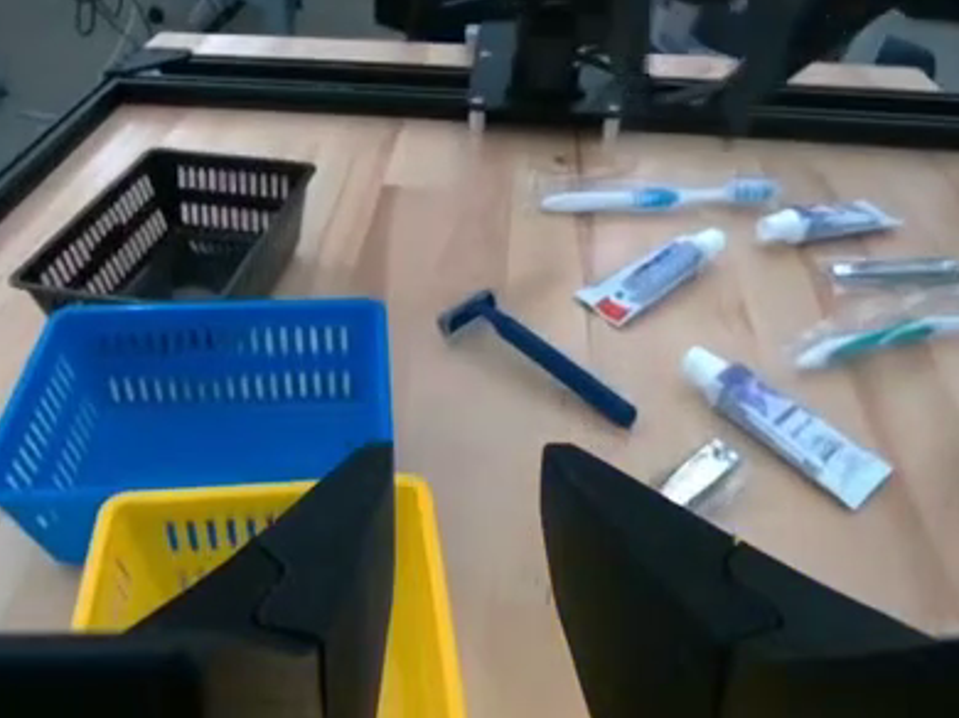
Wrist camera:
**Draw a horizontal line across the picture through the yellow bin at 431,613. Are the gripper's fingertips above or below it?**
Above.

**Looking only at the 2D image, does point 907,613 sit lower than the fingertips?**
Yes.

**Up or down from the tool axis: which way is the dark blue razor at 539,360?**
down

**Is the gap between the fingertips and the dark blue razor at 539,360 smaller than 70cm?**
Yes.

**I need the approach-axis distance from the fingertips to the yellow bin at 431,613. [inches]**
4.2

